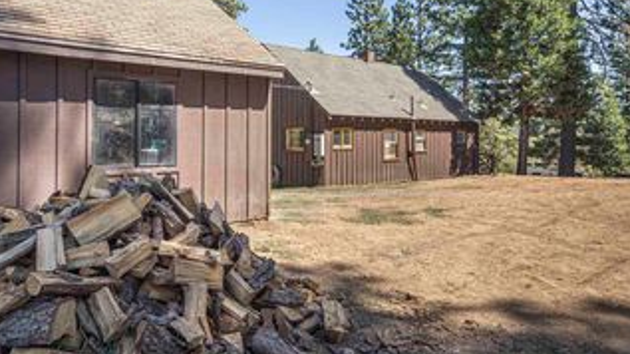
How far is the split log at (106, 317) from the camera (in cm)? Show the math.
Edges: (94, 291), (118, 335)
Actual size ≈ 32.8 cm
Apparent size = sqrt((118 - 94)^2 + (335 - 291)^2) = 50 px
Focal length ≈ 480 px
Distance from the camera = focal length * actual size / apparent size = 480 * 32.8 / 50 = 314.9 cm
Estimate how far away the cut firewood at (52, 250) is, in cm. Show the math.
Edges: (50, 225), (50, 271)
Actual size ≈ 34.3 cm
Apparent size = 271 - 225 = 46 px
Distance from the camera = focal length * actual size / apparent size = 480 * 34.3 / 46 = 357.9 cm
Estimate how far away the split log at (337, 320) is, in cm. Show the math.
Edges: (334, 299), (337, 342)
Actual size ≈ 35.9 cm
Apparent size = sqrt((337 - 334)^2 + (342 - 299)^2) = 43 px
Distance from the camera = focal length * actual size / apparent size = 480 * 35.9 / 43 = 400.7 cm
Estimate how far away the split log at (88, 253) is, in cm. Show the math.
Edges: (65, 258), (110, 252)
Actual size ≈ 33.6 cm
Apparent size = sqrt((110 - 65)^2 + (258 - 252)^2) = 45 px
Distance from the camera = focal length * actual size / apparent size = 480 * 33.6 / 45 = 358.4 cm
